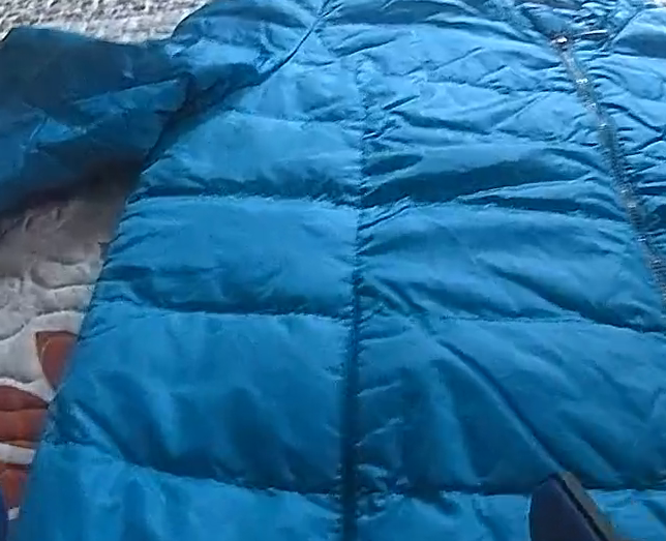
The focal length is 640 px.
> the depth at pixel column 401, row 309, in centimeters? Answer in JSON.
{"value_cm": 22.1}
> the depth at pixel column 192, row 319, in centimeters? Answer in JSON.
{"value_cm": 22.0}
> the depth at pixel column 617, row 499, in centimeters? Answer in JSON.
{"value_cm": 17.1}
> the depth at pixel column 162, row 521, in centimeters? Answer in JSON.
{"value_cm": 16.8}
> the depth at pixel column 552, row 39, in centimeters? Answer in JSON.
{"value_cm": 38.9}
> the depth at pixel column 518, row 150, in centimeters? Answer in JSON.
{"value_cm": 28.6}
